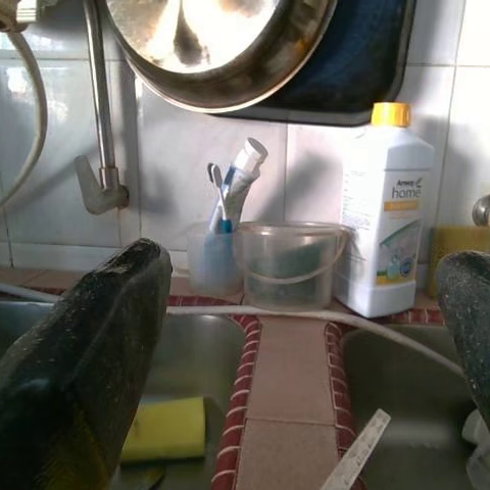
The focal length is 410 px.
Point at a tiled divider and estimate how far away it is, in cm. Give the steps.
Position in the image: (285, 378)
Endpoints: (248, 402), (333, 410)
Size in pixels = sqrt((333 - 248)^2 + (410 - 402)^2) = 85 px
Physical size ≈ 6.3 cm
Depth = focal length * physical size / size in pixels = 410 * 6.3 / 85 = 30.4 cm
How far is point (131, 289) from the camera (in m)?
0.077
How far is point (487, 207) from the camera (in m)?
0.485
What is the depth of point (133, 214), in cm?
53.7
